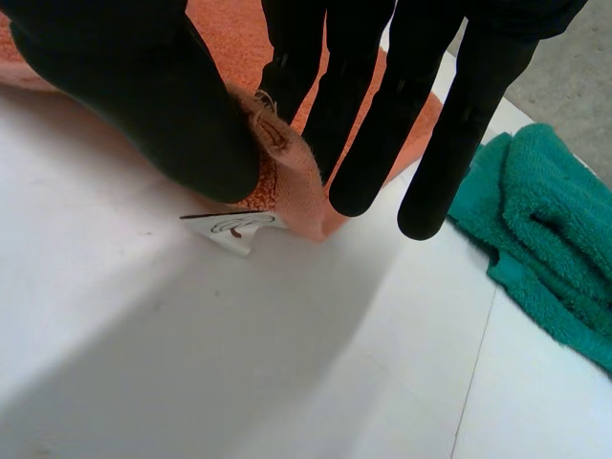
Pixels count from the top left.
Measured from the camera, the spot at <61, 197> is 15.2 cm away.
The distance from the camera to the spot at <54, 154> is 16.0 cm.
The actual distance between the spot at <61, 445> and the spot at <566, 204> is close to 25.6 cm.
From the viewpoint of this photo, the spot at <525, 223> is 22.3 cm away.
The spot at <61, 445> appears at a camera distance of 11.2 cm.
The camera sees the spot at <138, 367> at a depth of 13.1 cm.
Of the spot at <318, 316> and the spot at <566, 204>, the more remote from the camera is the spot at <566, 204>.
